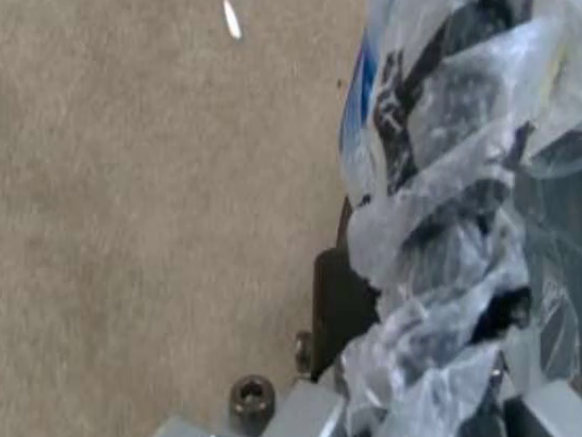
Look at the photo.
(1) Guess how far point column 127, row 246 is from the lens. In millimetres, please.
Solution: Somewhere near 436mm.
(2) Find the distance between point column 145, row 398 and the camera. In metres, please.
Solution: Roughly 0.420m.
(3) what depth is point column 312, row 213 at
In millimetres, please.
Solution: The depth is 460mm.
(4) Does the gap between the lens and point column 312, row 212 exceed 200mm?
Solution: yes
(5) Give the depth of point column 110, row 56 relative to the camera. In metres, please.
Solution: 0.458m.
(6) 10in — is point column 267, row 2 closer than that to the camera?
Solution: no
